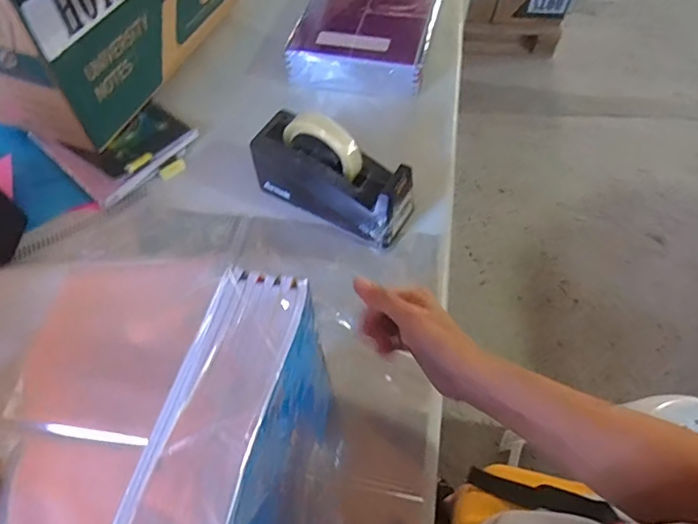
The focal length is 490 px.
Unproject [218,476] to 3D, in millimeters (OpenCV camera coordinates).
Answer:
(-70, 115, 255)

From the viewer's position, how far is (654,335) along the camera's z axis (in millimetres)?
1404

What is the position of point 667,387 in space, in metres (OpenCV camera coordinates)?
(0.819, 0.324, 1.341)

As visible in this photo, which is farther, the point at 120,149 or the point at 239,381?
the point at 120,149

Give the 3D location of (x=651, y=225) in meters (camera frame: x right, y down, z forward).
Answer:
(0.898, -0.109, 1.547)

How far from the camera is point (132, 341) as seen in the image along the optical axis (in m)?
0.57

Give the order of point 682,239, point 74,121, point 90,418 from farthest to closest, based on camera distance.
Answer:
point 682,239
point 74,121
point 90,418

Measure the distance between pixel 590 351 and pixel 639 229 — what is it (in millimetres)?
419

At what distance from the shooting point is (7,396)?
1.703 ft

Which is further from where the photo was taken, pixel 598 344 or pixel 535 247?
pixel 535 247

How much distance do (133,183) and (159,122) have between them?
115 millimetres

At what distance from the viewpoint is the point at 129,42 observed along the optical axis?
65.8cm

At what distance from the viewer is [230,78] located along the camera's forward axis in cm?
85.9

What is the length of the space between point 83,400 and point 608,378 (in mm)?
1312

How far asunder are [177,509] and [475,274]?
134.9 centimetres

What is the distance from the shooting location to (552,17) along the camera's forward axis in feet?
6.04

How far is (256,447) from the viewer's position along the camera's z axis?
270 mm

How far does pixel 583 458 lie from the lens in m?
0.36

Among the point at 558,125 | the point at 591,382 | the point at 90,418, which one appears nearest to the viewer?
the point at 90,418

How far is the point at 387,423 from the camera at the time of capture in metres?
0.50

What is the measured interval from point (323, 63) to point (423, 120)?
0.559 feet

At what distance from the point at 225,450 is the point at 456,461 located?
106.0 cm

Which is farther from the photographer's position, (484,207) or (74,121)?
(484,207)
